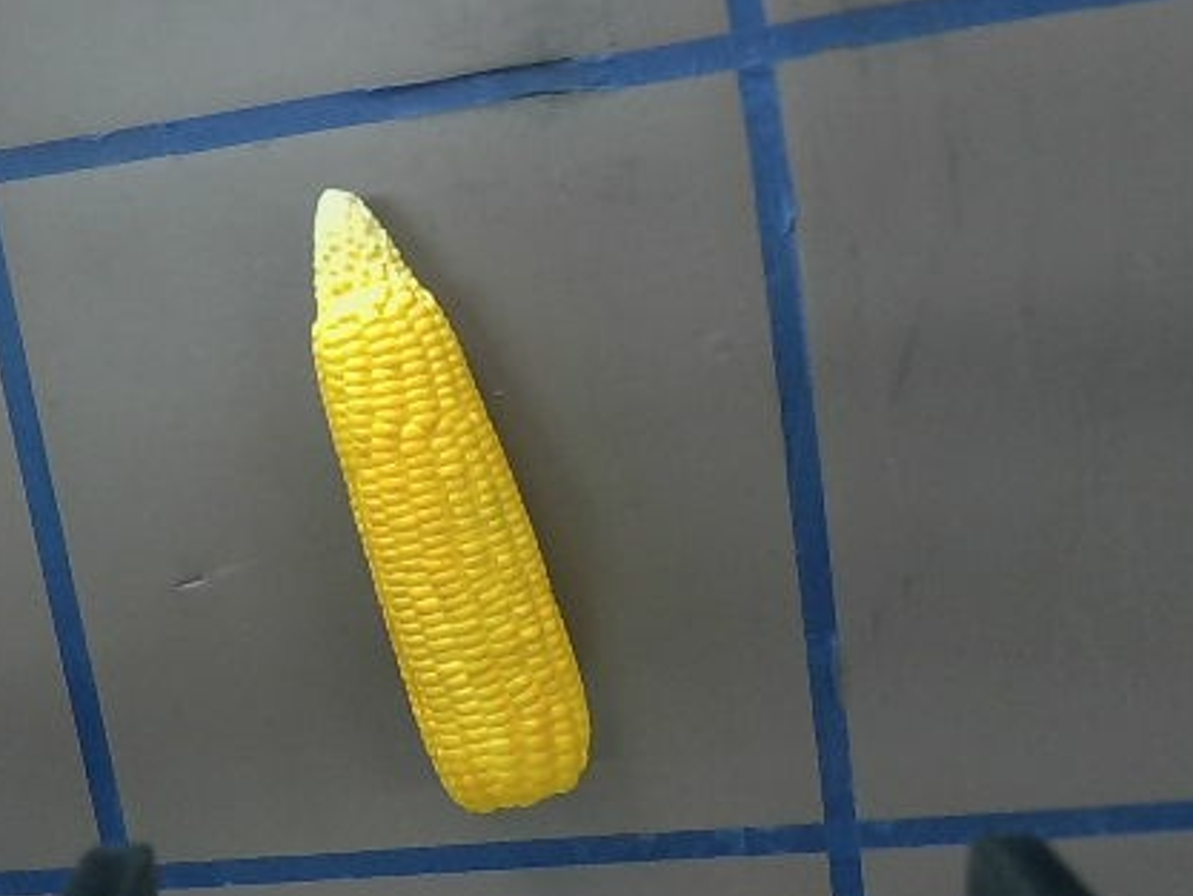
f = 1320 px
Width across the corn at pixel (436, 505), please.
0.045 meters.
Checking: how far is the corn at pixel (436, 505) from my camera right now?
0.362 meters.
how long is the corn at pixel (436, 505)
0.179 meters.
